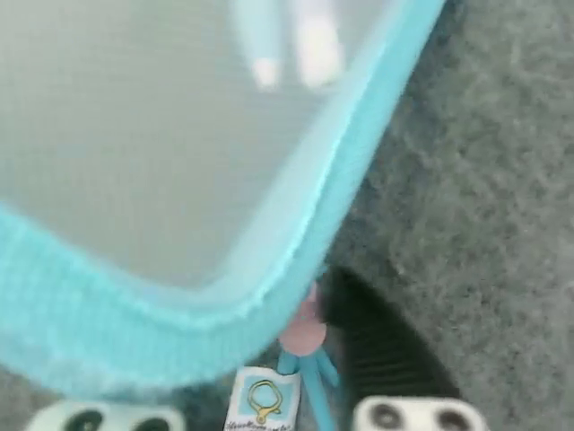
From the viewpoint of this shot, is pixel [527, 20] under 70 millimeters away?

No

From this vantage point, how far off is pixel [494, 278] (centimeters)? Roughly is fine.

16 centimeters.

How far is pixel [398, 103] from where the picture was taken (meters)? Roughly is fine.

0.15 meters or so.

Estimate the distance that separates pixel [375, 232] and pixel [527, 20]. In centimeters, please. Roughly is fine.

Approximately 10 centimeters.

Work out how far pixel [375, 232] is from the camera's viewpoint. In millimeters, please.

It's roughly 154 millimeters from the lens.

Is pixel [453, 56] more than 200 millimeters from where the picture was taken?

No

